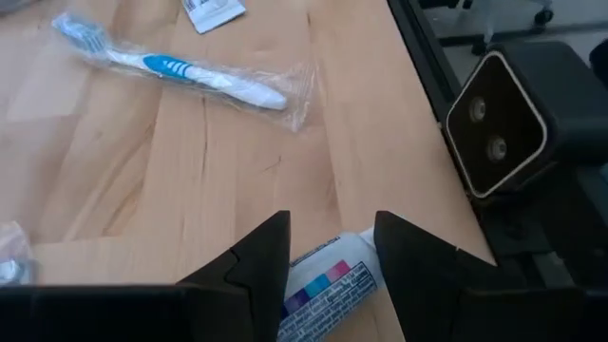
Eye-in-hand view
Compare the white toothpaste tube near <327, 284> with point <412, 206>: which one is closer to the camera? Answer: The white toothpaste tube near <327, 284>
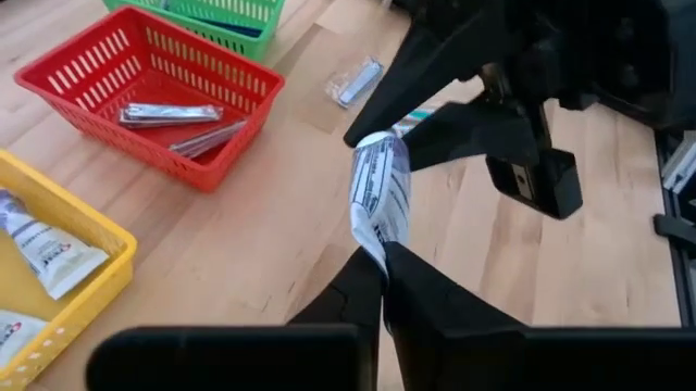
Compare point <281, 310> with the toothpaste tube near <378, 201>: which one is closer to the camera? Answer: The toothpaste tube near <378, 201>
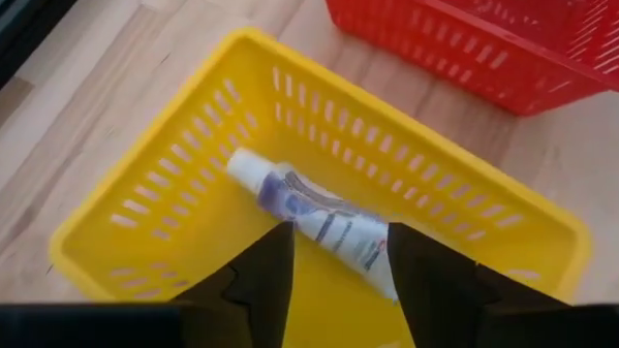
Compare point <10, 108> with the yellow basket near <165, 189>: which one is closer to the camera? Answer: The yellow basket near <165, 189>
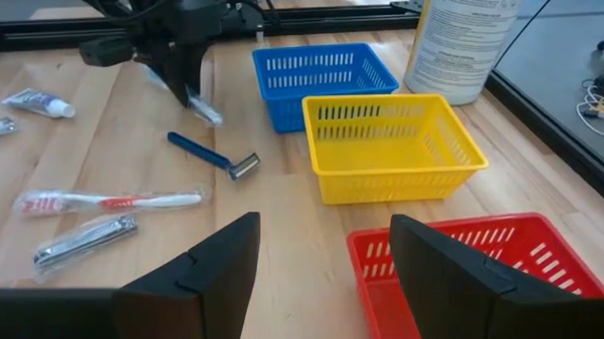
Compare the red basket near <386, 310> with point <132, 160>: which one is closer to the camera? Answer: The red basket near <386, 310>
